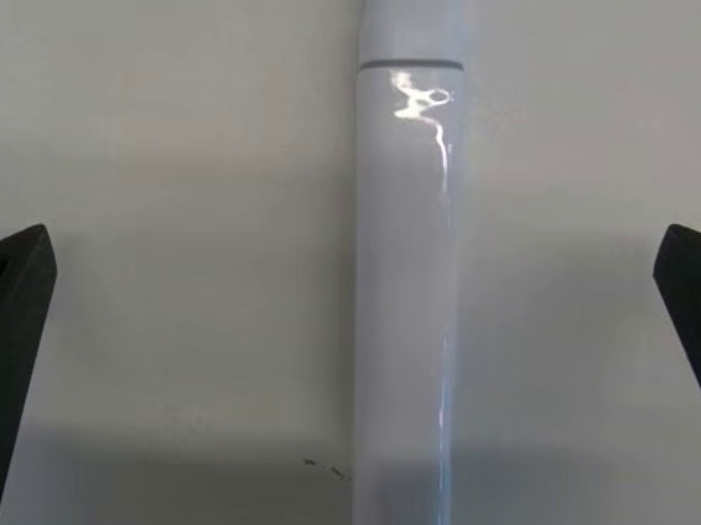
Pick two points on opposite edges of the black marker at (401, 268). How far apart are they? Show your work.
True size ≈ 1.7 cm
Edges: (354, 268), (458, 268)
Size in the image = 458 − 354 = 104 px
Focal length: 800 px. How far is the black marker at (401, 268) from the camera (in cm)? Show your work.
Distance = focal length × true size / size in the image = 800 × 1.7 / 104 = 13.1 cm
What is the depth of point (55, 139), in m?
0.13
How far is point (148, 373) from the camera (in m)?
0.14
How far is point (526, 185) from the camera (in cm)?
13.7
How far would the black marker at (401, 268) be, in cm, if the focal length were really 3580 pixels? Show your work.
Distance = focal length × true size / size in the image = 3580 × 1.7 / 104 = 58.5 cm
